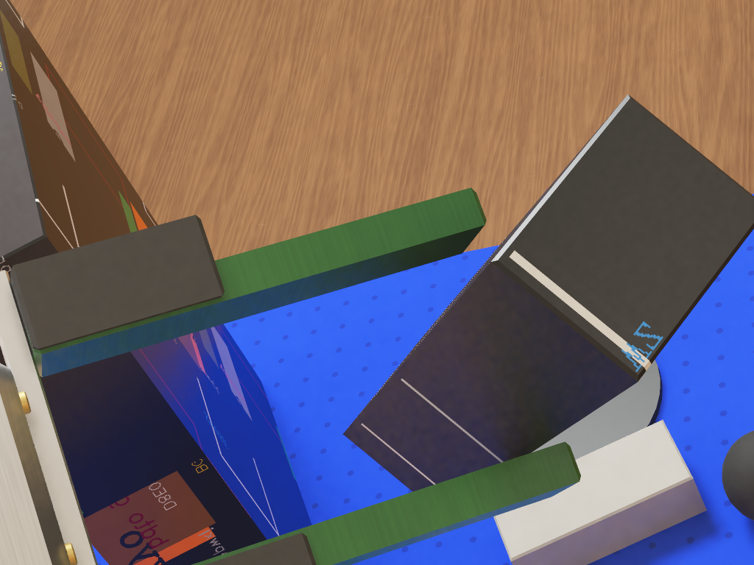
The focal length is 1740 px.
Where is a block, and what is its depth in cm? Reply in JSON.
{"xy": [606, 503], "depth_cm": 73.9}
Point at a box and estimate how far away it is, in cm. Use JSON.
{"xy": [562, 305], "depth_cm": 32.0}
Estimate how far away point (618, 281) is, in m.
0.32
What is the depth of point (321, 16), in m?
2.66
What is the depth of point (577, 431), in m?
0.80
